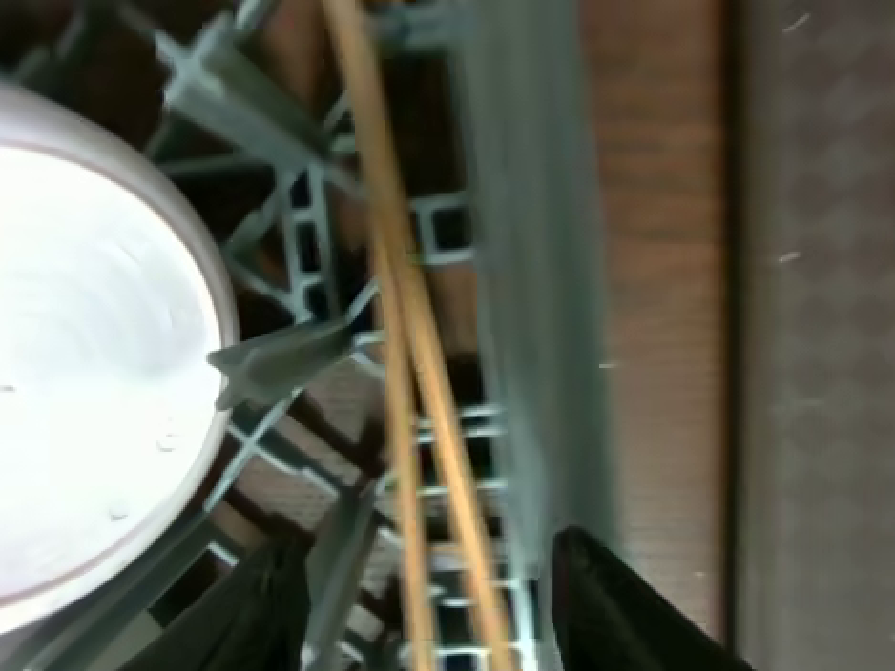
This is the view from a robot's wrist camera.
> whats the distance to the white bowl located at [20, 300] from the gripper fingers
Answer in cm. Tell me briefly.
8.1 centimetres.
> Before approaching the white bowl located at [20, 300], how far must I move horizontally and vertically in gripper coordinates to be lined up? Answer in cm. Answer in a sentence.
Shift 6.9 centimetres to the left and 3.2 centimetres up.
